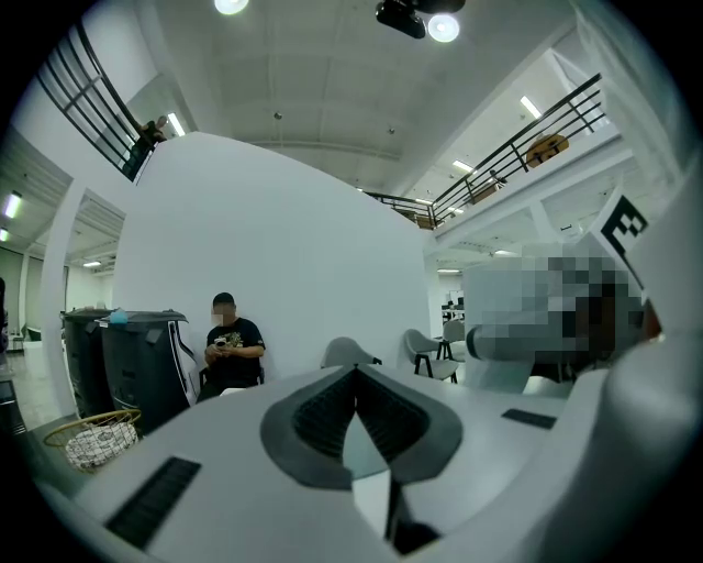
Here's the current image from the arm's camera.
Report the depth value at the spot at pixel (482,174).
~292.9cm

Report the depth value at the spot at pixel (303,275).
~152.2cm

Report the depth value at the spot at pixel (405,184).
~517.5cm

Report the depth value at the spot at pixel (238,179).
~147.8cm

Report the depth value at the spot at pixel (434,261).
~508.3cm

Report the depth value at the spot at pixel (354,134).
~404.0cm

